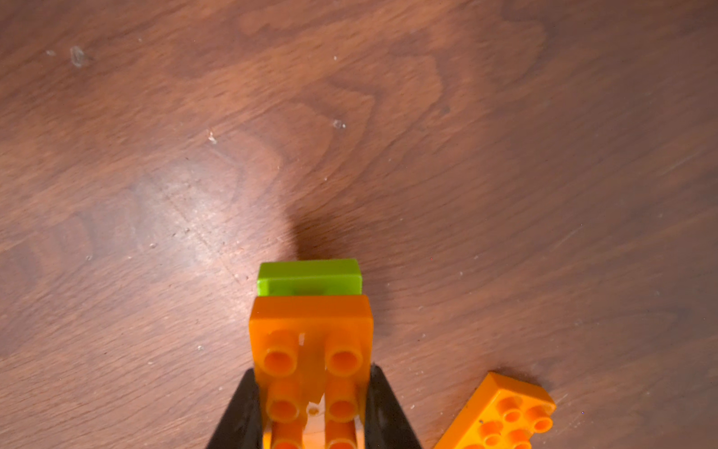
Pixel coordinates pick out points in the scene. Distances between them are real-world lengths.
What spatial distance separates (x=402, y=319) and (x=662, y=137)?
113mm

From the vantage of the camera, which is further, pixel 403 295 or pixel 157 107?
pixel 403 295

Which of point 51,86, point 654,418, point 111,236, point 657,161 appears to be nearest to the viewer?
point 51,86

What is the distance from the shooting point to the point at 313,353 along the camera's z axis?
0.264ft

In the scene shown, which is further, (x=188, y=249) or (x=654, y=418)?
(x=654, y=418)

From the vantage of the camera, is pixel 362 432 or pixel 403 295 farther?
pixel 403 295

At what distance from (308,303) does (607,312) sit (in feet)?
0.480

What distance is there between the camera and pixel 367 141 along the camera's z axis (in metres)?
0.105

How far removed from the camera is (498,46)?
0.101 meters

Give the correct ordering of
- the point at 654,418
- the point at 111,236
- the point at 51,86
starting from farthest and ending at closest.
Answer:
the point at 654,418, the point at 111,236, the point at 51,86

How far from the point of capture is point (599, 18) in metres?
0.104

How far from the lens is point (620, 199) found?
0.132 metres

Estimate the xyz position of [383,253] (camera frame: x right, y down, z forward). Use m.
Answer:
(0.009, 0.011, 0.123)

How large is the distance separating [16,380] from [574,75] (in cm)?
25.1

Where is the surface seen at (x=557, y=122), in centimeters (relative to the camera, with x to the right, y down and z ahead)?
(6.8, -3.3, 11.5)

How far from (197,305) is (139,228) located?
3.7cm

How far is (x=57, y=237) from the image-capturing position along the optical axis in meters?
0.098

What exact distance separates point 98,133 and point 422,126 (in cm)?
10.8

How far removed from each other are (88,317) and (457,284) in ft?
0.506

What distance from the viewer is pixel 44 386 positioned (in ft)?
0.401

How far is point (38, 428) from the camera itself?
131mm

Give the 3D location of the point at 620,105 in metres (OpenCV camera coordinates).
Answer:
(0.089, -0.038, 0.116)

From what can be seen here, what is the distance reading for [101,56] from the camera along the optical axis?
0.080m
